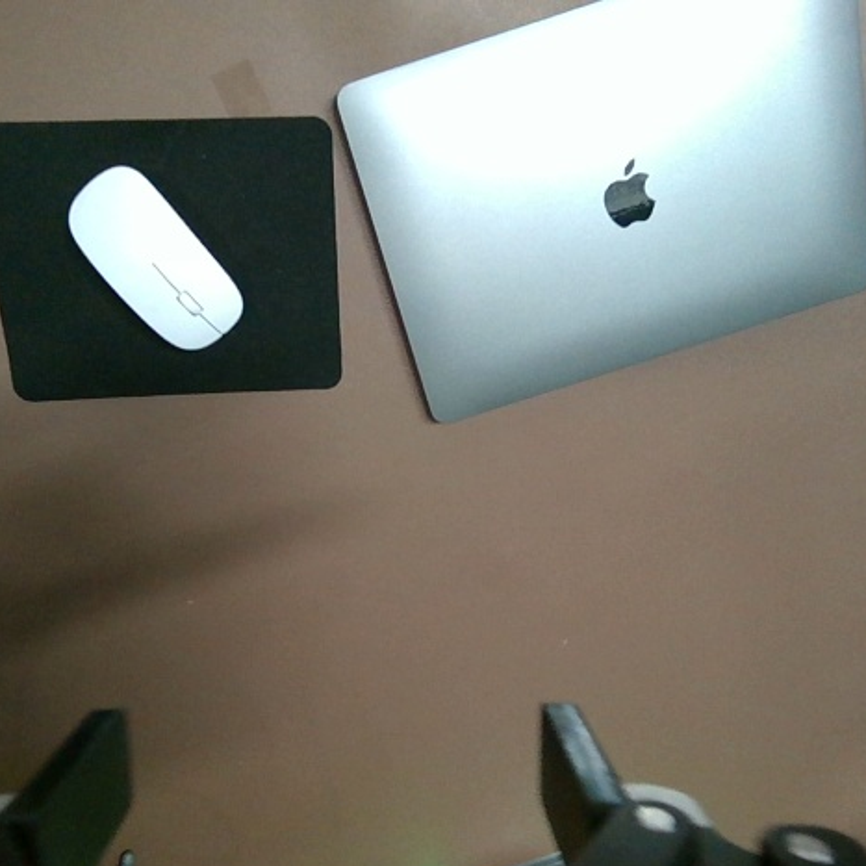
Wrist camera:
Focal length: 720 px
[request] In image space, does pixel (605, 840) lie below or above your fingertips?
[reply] below
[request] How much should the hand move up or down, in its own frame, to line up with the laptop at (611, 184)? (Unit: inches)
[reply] 7.9 in up
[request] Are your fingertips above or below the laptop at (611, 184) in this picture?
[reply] below
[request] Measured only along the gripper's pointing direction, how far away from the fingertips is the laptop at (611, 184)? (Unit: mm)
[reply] 285 mm
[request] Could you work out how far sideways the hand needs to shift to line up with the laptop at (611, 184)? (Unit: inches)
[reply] 5.8 in to the right
